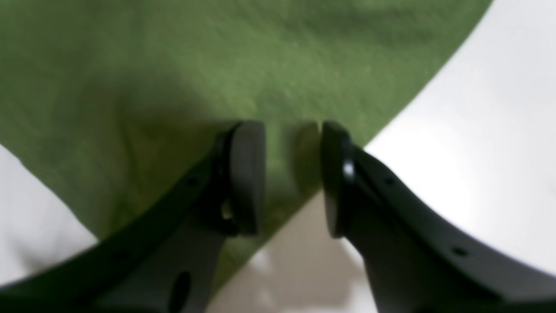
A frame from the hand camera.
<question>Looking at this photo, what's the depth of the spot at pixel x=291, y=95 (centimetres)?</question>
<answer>roughly 12.0 centimetres</answer>
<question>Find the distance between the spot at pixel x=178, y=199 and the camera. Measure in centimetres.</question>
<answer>roughly 7.6 centimetres</answer>
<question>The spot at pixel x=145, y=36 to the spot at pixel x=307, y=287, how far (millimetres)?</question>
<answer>roughly 142 millimetres</answer>
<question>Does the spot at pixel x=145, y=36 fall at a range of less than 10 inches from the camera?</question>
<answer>yes</answer>
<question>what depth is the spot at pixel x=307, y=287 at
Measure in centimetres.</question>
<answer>roughly 12.2 centimetres</answer>
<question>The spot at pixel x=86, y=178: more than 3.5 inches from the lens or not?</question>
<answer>yes</answer>
